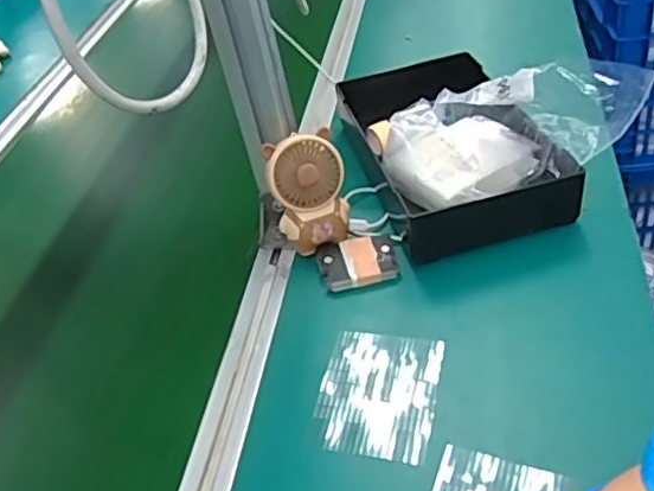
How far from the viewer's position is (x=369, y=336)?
1.855 feet

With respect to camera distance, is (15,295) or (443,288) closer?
(443,288)

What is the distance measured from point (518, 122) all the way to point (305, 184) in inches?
9.01

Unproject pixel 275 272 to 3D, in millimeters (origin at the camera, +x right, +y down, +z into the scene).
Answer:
(-48, 24, 644)

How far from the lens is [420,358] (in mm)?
543

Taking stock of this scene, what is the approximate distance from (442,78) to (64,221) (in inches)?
17.25

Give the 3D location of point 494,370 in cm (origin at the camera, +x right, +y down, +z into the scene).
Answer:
(12.5, 9.2, 52.9)

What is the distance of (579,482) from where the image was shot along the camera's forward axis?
459 mm

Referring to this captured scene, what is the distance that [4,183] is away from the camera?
0.824m

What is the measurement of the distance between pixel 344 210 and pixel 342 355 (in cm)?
13.8

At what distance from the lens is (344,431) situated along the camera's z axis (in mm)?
510

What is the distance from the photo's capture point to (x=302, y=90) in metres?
1.282

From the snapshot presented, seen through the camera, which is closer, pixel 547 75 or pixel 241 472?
pixel 241 472

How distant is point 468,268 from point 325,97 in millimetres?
308

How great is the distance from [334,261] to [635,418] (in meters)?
0.263

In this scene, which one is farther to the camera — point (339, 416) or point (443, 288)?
point (443, 288)

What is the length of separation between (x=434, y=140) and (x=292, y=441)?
0.281 m

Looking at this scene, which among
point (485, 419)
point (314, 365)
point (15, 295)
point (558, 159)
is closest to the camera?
point (485, 419)

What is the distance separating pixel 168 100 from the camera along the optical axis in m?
0.366

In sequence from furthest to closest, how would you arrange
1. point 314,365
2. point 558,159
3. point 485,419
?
point 558,159 → point 314,365 → point 485,419

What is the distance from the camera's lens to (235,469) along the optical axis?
505 mm

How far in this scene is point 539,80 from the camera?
2.102 feet

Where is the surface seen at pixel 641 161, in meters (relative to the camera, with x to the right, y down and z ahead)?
(0.530, -0.142, 1.171)
